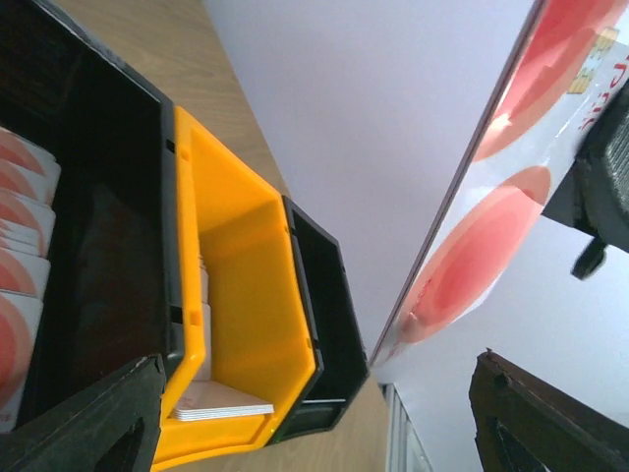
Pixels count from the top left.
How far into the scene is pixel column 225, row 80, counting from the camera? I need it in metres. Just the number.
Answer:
0.504
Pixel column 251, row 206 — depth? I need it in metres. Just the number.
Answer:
0.300
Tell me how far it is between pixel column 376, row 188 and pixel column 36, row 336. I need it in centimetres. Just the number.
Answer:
48.4
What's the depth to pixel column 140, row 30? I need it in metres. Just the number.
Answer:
0.358
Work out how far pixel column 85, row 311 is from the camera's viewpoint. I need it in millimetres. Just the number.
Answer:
175
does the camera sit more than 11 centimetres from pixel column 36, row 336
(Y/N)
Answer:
Y
